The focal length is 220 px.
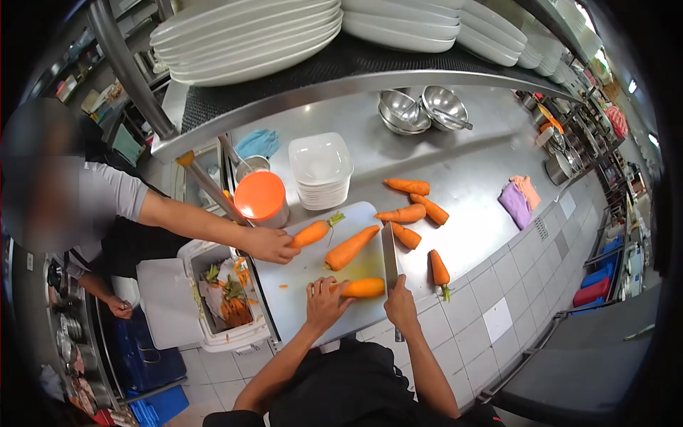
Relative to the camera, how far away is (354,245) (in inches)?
22.61

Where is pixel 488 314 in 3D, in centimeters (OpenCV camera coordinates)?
(119.7, 72.2, 127.7)

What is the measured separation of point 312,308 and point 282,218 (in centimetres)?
28.4

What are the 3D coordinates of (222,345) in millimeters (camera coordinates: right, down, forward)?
(-445, 491, 683)

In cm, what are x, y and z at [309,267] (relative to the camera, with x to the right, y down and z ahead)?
(-7.3, 13.0, 60.4)

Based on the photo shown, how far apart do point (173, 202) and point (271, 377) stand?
0.441m

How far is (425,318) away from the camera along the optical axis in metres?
1.323

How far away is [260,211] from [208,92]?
37.5 cm

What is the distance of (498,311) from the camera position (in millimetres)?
1283

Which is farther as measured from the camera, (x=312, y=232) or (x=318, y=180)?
(x=312, y=232)

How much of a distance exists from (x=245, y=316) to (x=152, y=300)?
16.84 inches

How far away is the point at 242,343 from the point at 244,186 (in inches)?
22.99

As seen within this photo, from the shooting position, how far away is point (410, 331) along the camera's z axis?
1.357 feet

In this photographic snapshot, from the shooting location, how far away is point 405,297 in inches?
18.37

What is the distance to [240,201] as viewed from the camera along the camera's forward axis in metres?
0.554

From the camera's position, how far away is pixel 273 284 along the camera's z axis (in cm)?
58.6

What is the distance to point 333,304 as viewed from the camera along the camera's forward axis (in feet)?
1.672

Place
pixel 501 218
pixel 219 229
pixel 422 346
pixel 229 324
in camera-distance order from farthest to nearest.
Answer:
pixel 229 324 > pixel 501 218 > pixel 219 229 > pixel 422 346

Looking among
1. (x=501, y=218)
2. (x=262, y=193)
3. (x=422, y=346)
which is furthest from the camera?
(x=501, y=218)

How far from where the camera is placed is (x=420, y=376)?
349 millimetres

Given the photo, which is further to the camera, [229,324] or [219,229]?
[229,324]

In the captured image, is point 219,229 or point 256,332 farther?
point 256,332

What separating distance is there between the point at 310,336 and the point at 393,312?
0.663 feet
